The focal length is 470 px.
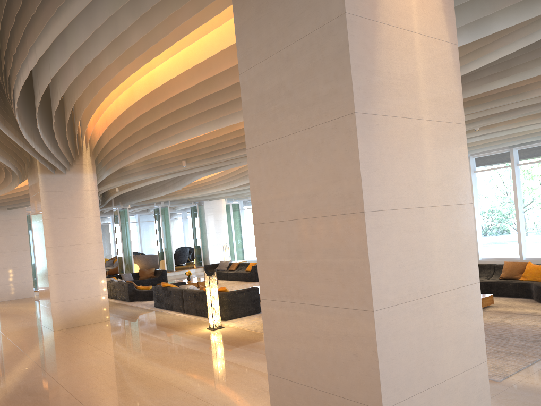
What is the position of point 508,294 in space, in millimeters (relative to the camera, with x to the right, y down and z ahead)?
(4721, 1814, 9103)

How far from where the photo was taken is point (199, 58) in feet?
19.3

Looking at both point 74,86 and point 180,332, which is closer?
point 74,86

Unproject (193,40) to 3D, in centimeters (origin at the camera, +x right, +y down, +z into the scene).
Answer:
(-87, -183, 547)

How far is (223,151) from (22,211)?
40.4 feet

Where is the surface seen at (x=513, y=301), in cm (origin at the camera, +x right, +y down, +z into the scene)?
(462, 186, 873)

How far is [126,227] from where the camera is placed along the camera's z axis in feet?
72.5

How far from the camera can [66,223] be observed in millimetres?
10961

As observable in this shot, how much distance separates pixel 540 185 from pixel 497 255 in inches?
97.8

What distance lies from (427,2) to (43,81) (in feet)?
13.4

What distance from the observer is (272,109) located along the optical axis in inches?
144

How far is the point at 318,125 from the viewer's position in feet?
10.6

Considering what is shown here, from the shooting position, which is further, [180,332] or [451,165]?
[180,332]

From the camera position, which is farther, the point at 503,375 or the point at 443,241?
the point at 503,375

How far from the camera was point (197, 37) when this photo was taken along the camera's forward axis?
17.7 feet

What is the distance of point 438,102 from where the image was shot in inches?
138

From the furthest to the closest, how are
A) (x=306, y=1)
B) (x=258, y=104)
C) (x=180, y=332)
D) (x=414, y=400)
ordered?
(x=180, y=332) → (x=258, y=104) → (x=306, y=1) → (x=414, y=400)

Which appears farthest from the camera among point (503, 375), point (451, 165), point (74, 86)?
point (74, 86)

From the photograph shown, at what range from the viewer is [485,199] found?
575 inches

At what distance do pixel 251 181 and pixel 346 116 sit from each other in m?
1.16

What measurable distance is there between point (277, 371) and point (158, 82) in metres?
4.48

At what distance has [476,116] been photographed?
868 centimetres

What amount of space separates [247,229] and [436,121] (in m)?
22.4
